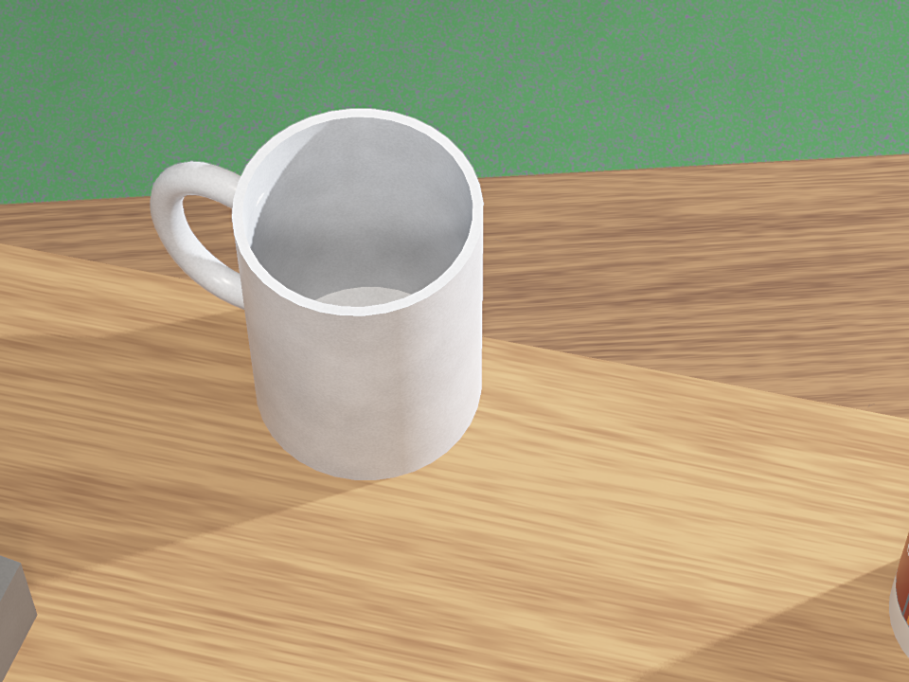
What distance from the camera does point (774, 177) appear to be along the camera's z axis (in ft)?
2.86

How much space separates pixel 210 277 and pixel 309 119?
76 mm

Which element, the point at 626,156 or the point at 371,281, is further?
the point at 626,156

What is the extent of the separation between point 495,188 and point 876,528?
0.17m

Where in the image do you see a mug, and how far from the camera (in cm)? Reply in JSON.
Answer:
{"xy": [348, 246], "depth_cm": 82.4}

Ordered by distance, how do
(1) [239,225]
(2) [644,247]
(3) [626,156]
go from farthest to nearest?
(3) [626,156]
(2) [644,247]
(1) [239,225]

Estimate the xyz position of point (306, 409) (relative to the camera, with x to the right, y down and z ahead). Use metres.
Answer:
(-0.045, 0.021, 0.784)

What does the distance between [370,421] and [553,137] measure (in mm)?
1074

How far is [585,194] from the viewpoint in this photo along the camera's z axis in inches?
34.24

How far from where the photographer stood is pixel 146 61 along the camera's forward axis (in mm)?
1875

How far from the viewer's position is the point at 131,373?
833 millimetres

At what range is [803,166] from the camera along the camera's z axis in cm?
87.5

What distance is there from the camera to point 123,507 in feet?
2.65

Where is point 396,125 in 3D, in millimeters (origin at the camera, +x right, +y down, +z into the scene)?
(-17, -64, 768)

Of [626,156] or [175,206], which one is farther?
[626,156]

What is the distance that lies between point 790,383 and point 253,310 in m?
0.18

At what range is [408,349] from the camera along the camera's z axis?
75.1 centimetres

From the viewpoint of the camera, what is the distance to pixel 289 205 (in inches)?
31.12
